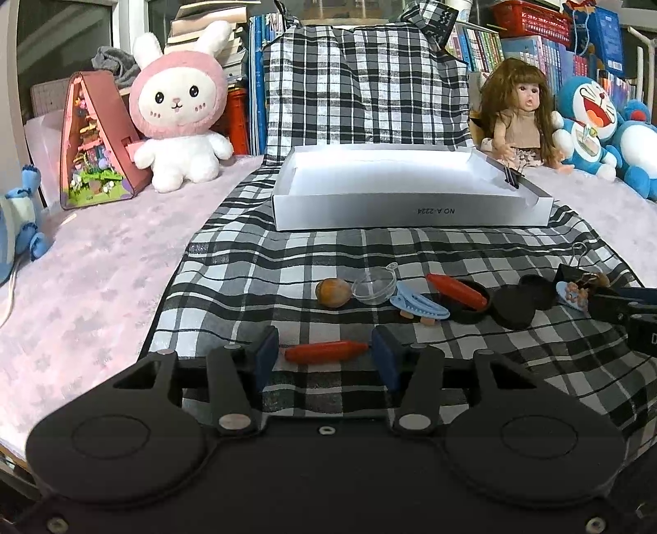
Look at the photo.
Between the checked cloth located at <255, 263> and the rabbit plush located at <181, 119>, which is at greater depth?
rabbit plush
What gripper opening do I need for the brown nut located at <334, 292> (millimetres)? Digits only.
23
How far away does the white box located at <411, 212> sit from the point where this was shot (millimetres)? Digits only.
271
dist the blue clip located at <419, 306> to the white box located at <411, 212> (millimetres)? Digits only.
120
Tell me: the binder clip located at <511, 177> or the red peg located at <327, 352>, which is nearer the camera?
red peg
